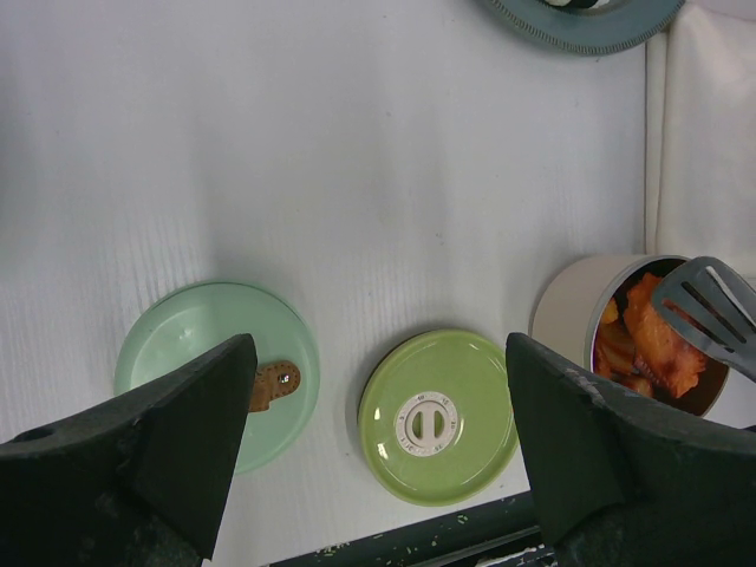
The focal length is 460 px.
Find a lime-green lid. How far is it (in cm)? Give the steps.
Position in the image: (437, 419)
Endpoints: (422, 334), (449, 503)
Size in pixels = sqrt((449 - 422)^2 + (503 - 334)^2) = 171 px
True size ≈ 11.4 cm
Depth = focal length * true size / size in pixels = 460 * 11.4 / 171 = 30.7 cm
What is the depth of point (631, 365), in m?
0.307
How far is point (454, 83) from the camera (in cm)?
29.3
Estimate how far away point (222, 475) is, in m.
0.119
